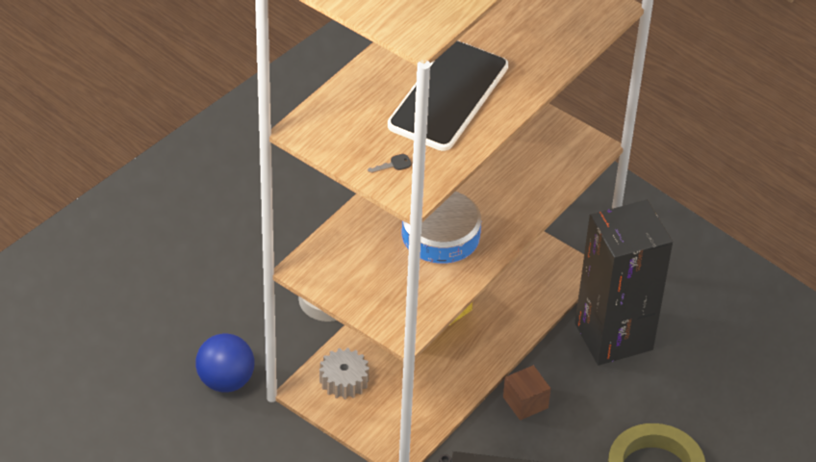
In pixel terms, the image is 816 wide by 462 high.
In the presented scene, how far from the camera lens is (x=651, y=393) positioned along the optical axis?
8.269 ft

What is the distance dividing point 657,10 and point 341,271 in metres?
2.120

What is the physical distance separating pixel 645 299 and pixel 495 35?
38.8cm

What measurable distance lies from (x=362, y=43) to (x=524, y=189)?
0.543 m

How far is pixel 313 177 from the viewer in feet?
8.962

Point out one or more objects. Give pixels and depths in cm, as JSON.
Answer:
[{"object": "cube", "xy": [526, 392], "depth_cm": 246.8}, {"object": "can", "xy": [448, 231], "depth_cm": 233.7}]

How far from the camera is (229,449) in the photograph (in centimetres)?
244.8

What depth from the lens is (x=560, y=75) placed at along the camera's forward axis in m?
2.248

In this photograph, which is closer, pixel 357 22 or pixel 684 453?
pixel 357 22

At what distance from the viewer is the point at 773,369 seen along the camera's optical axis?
8.365 ft

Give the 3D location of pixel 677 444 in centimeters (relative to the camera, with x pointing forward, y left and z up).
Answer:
(244.7, -30.2, -23.8)

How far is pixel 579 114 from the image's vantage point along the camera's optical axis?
162.42 inches

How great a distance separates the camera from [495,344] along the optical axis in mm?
2553

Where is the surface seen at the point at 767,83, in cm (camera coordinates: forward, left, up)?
(419.7, -69.0, 28.3)

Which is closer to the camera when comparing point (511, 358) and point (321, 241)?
point (321, 241)

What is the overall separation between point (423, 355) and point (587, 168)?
0.294m

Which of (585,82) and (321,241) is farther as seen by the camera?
(585,82)

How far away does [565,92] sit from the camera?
13.656 ft
